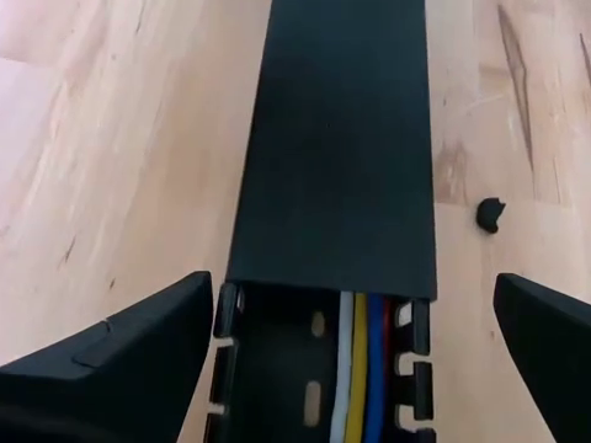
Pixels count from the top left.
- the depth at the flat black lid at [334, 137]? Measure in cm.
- 10.6 centimeters
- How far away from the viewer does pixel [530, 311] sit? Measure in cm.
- 8.7 centimeters
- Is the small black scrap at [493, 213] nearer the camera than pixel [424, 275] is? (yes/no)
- no
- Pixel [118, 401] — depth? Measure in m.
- 0.065 meters
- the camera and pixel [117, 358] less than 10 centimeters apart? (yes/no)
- yes
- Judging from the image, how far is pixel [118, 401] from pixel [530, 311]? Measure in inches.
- 3.3 inches
